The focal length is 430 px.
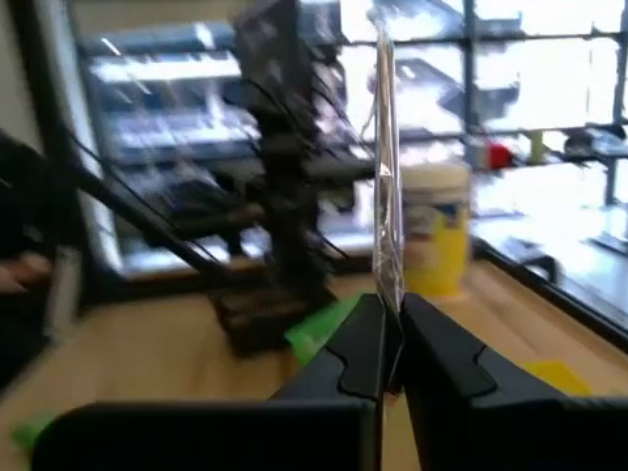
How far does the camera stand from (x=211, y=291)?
0.79 meters

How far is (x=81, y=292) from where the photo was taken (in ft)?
2.46

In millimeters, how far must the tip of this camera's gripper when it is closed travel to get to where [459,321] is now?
523

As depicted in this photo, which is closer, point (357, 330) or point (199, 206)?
point (357, 330)

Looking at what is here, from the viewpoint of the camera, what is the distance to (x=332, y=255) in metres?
0.84

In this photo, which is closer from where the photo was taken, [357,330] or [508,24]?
[357,330]

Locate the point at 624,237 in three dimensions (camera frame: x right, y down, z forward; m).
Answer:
(2.525, 0.017, 3.221)

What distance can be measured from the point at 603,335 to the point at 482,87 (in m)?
3.58

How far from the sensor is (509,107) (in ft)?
11.96

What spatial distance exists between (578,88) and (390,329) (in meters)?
4.42

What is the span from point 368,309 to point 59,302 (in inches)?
29.04

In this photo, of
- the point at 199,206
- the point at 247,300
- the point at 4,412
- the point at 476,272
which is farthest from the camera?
the point at 199,206

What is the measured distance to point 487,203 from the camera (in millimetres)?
3675

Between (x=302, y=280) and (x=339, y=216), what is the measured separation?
11.9 centimetres

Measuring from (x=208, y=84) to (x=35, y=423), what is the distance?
3267 mm

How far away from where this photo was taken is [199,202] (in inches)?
44.18

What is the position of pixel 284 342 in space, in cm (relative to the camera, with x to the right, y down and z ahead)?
(-3.7, 14.1, 56.8)

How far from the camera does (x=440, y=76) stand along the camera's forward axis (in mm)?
3589

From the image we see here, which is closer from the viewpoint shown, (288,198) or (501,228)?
(288,198)

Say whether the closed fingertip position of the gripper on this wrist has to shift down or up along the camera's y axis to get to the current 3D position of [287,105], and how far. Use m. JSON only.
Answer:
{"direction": "up", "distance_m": 0.198}

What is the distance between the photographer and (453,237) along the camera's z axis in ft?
1.99

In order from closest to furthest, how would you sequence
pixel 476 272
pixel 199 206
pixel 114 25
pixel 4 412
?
1. pixel 4 412
2. pixel 476 272
3. pixel 199 206
4. pixel 114 25

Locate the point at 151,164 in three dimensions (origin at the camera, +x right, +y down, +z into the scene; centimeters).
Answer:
(-126.3, -55.7, 347.1)

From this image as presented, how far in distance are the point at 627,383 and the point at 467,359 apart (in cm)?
48.1

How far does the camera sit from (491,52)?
352.6cm

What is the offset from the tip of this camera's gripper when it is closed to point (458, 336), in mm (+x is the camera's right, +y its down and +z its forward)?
(6, 0, -31)

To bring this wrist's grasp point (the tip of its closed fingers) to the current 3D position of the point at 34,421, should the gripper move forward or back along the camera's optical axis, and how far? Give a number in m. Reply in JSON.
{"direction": "forward", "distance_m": 0.325}
